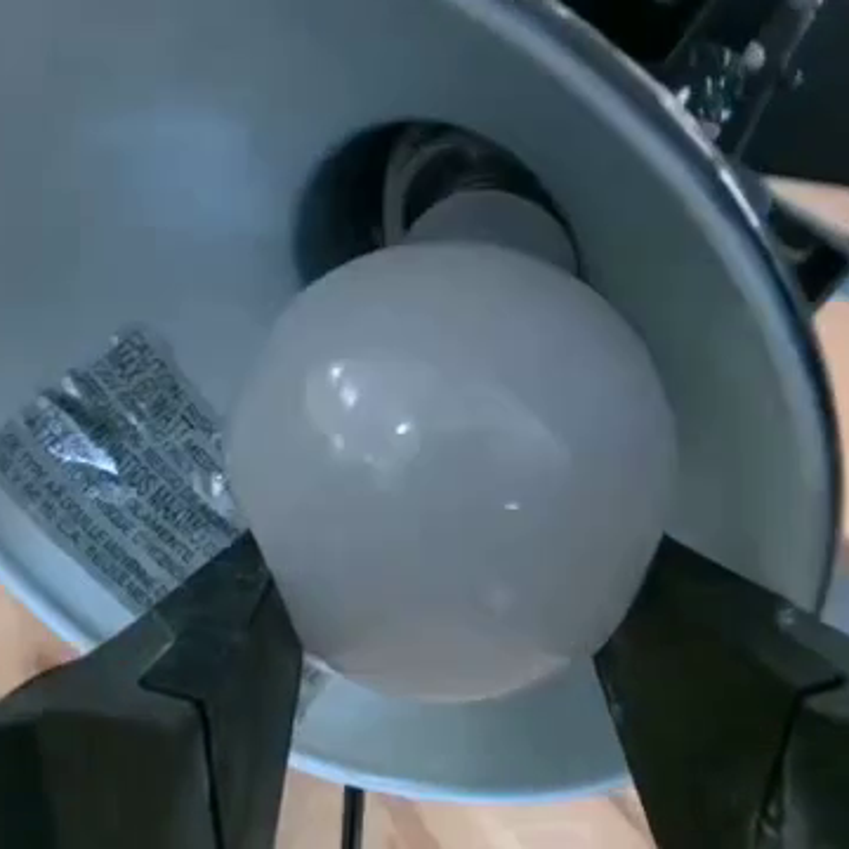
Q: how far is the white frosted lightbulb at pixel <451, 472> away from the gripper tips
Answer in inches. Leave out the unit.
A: 1.4
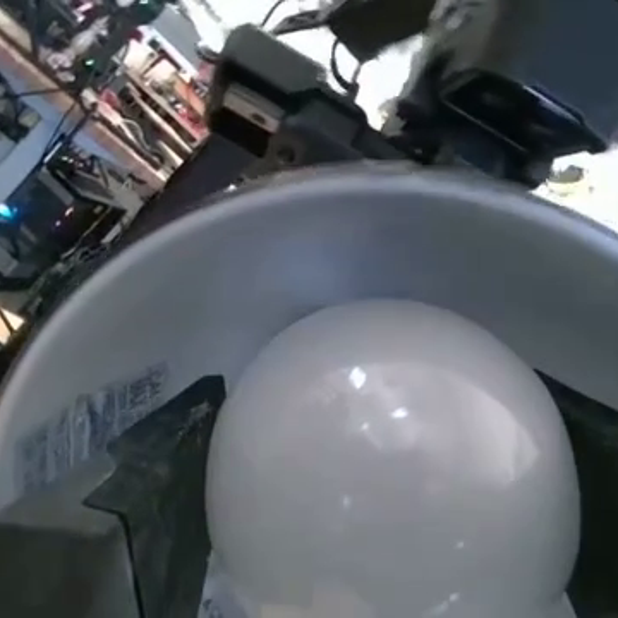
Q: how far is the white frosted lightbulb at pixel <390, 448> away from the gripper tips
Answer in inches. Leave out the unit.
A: 1.4
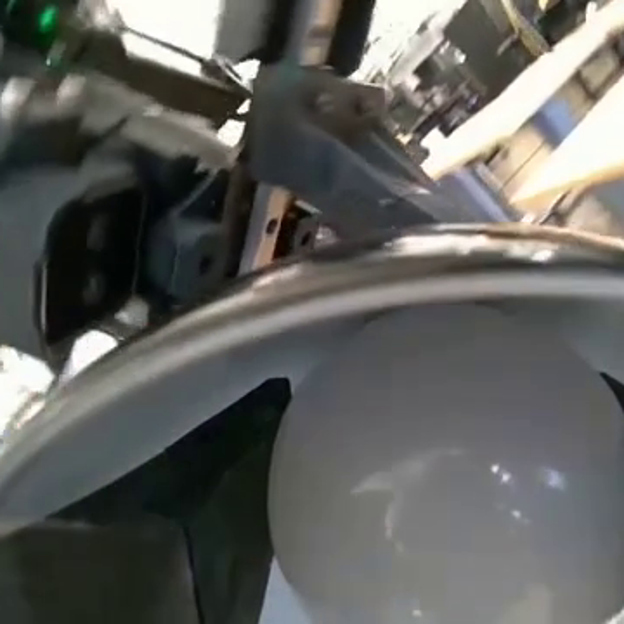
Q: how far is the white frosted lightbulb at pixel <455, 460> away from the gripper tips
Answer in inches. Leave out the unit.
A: 1.3
